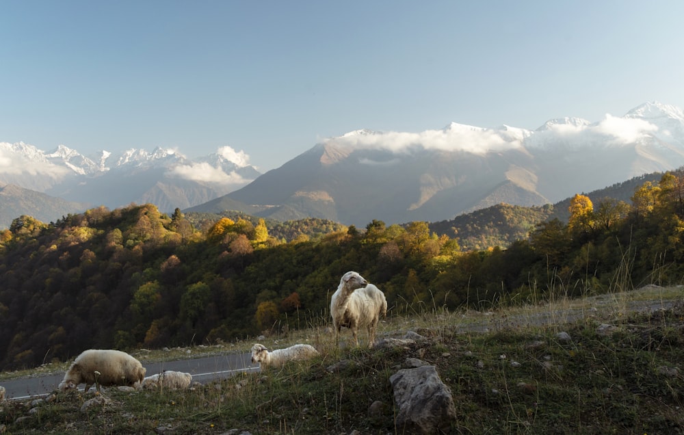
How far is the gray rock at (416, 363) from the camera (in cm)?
525.4
